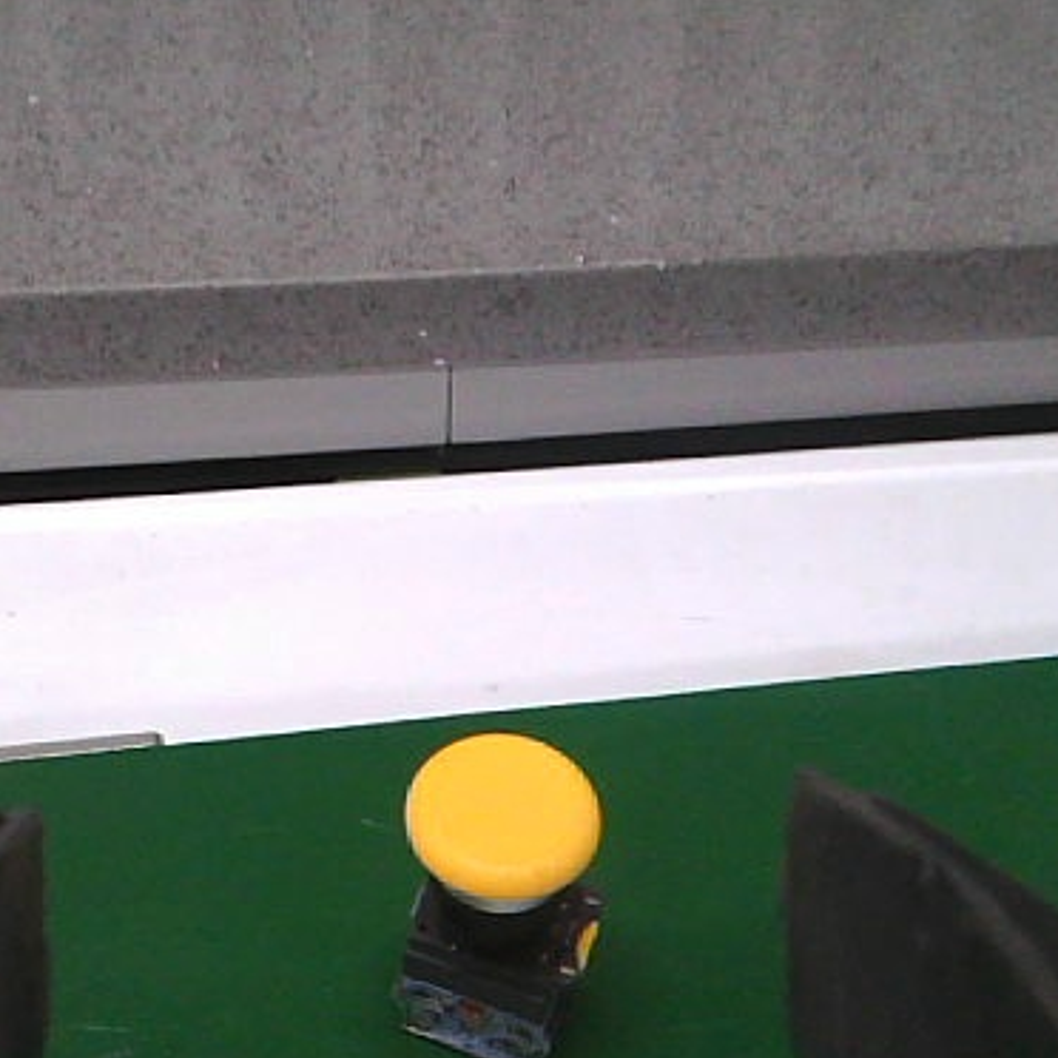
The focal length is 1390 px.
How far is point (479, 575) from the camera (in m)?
0.527
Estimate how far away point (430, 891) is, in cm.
28.9
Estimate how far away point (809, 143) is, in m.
0.571
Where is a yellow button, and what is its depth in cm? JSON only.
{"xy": [504, 817], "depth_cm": 26.7}
